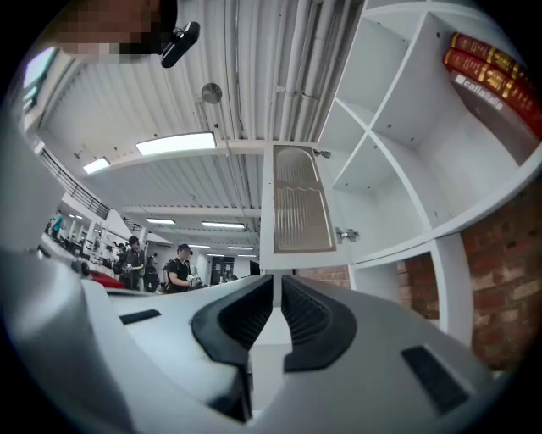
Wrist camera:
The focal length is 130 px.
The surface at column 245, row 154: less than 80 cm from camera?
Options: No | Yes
No
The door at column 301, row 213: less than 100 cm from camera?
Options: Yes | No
Yes
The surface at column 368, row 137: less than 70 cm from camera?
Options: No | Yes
Yes
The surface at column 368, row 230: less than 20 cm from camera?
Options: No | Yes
No
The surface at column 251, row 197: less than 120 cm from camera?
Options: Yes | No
No
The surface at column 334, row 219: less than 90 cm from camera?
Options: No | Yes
Yes
